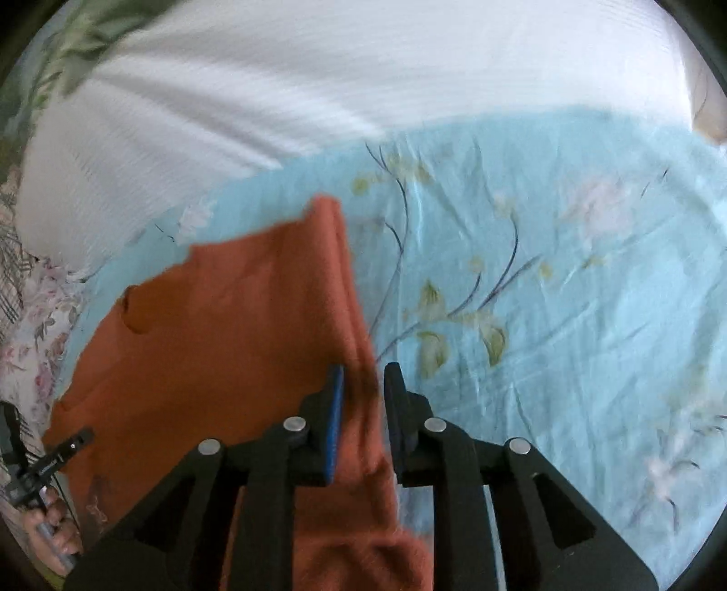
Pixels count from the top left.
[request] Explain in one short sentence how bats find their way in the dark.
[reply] Many bats navigate by echolocation, making high-pitched calls and listening for the echoes.
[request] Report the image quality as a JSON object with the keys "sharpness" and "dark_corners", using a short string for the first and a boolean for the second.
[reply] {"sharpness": "somewhat soft", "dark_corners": true}
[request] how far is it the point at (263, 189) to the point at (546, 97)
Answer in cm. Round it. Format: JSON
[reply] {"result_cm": 34}
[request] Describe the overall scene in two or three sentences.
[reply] A rust-orange piece of fabric, probably a garment, lies partly folded on a light blue sheet with a floral and branch print. The dark jaws of a gripper reach in from the bottom, and a hand holding a black device is visible at the lower left. White fabric runs across the top of the view.
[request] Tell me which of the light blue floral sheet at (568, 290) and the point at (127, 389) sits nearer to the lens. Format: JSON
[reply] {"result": "light blue floral sheet at (568, 290)"}
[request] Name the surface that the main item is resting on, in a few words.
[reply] A patterned fabric sheet
